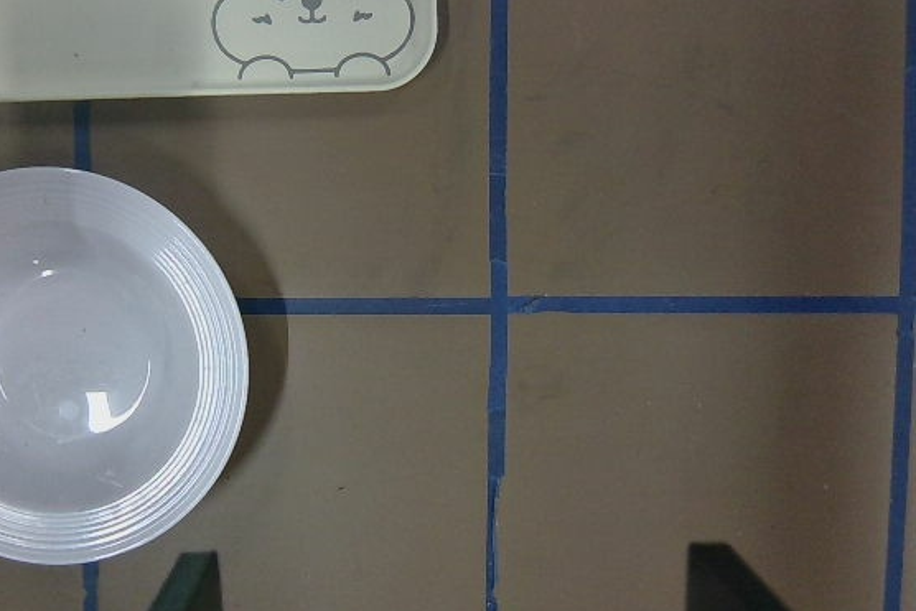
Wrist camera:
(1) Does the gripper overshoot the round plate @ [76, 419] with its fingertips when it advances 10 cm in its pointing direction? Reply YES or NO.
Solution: NO
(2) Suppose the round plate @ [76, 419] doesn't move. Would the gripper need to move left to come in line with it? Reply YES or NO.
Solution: YES
